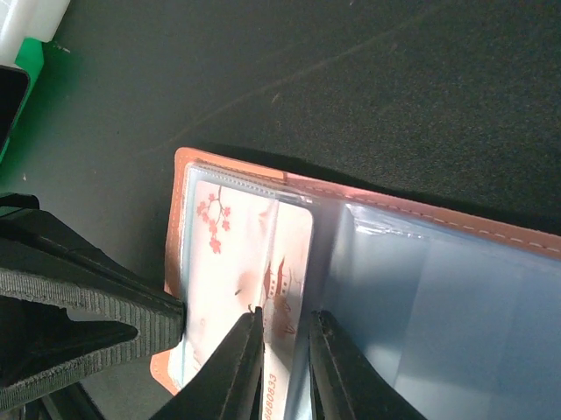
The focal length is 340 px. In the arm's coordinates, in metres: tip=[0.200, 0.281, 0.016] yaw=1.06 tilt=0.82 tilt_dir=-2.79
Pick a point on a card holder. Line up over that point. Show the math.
Card holder: pixel (444, 295)
Going straight down, the gripper lands at: (292, 328)
Gap right in the picture ~ 0.040 m
Gap up in the picture ~ 0.013 m
Picture right, in the arm's axes = (cos(yaw), sin(yaw)) = (cos(1.06), sin(1.06)) = (0.489, 0.872)
Picture up, in the arm's axes = (-sin(yaw), cos(yaw)) = (-0.872, 0.489)
Move = gap right * picture right + gap up * picture up = 0.040 * (0.489, 0.872) + 0.013 * (-0.872, 0.489) = (0.008, 0.041) m
Goal = tip + move = (0.200, 0.281) + (0.008, 0.041) = (0.208, 0.322) m
Length of the move = sqrt(0.008**2 + 0.041**2) = 0.042 m
Lined up to begin with (within 0.02 m)? 0.042 >= 0.02, so no
